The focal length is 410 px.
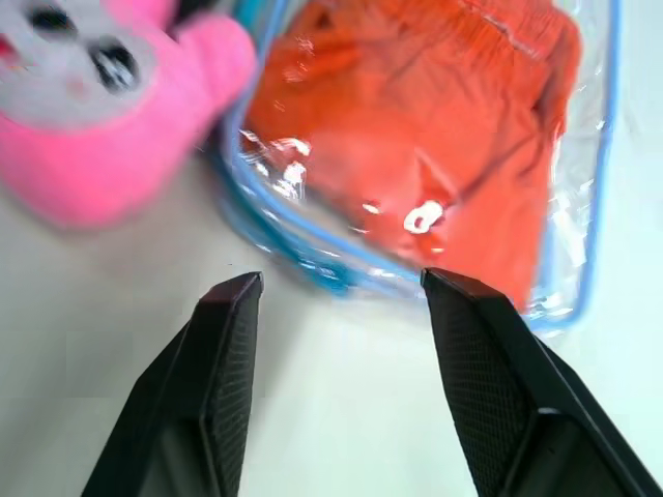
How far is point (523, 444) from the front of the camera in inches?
2.36

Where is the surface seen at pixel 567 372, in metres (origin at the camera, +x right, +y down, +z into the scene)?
(0.037, 0.019, 0.063)

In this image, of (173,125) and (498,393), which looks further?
(173,125)

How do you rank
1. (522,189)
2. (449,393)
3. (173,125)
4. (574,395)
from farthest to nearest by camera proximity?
(522,189)
(173,125)
(449,393)
(574,395)

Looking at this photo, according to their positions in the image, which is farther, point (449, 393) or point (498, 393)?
point (449, 393)

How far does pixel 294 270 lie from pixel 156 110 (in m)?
0.081

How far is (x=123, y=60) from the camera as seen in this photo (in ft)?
0.382

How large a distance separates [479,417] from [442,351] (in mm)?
22

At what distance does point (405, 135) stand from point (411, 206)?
2.9cm

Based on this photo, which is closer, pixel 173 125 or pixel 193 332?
pixel 193 332

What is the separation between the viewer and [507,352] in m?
0.064

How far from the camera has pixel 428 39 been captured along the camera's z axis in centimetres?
18.1

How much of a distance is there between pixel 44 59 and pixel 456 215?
150 mm

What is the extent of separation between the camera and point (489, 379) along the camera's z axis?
0.221 ft

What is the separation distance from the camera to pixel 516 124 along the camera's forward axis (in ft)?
0.634

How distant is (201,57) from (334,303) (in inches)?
4.09

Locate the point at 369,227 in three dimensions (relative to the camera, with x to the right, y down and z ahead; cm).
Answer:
(1.7, -0.8, 16.3)

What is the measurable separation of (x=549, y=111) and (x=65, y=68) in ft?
0.676

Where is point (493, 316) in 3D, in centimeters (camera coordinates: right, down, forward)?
(2.9, 1.2, 7.1)

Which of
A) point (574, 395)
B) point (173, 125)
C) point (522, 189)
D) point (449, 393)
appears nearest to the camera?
point (574, 395)

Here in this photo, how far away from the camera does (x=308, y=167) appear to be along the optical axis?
153mm

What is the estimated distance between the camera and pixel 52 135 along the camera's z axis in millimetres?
113

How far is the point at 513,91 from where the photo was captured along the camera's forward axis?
0.196 meters
